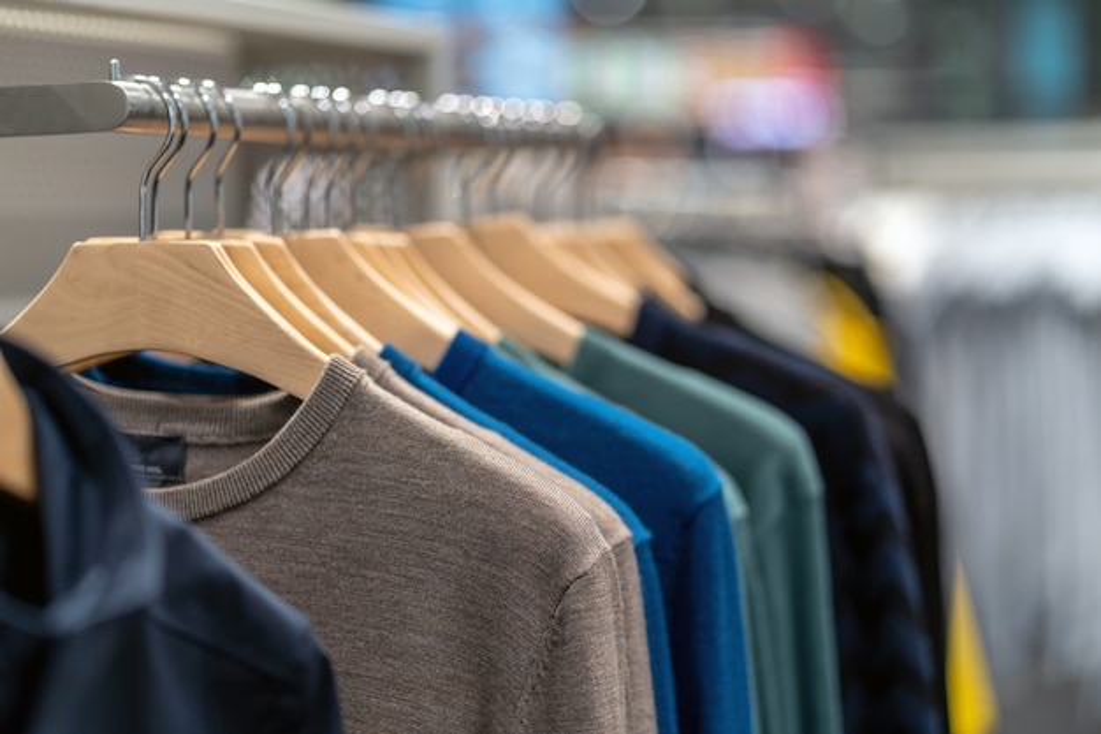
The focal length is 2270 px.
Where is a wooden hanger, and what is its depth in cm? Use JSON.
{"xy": [278, 294], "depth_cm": 145.0}
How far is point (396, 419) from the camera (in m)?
1.370
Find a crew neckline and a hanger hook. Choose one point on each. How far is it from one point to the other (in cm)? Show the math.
Crew neckline: pixel (234, 426), depth ≈ 145.1 cm
Hanger hook: pixel (157, 157), depth ≈ 143.9 cm
Difference in the image plane ≈ 17.7 cm
Depth difference = 145.1 − 143.9 = 1.2 cm
Straight-line distance = √(difference in the image plane² + depth difference²) = √(17.7² + 1.2²) = 17.7 cm
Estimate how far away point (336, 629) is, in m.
1.384
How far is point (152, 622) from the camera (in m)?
1.056
